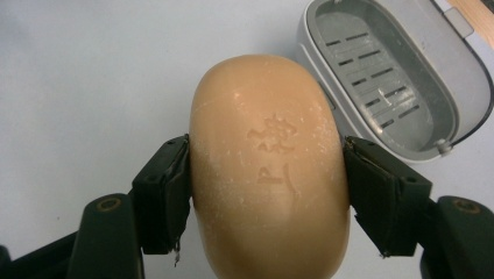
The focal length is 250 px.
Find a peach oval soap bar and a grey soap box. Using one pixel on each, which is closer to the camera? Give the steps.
Peach oval soap bar: pixel (269, 191), depth ≈ 7.5 cm
Grey soap box: pixel (396, 57), depth ≈ 18.6 cm
Comparison: 7.5 < 18.6
Closer: peach oval soap bar
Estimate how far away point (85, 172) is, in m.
0.177
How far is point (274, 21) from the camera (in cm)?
21.9
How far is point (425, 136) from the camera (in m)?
0.168
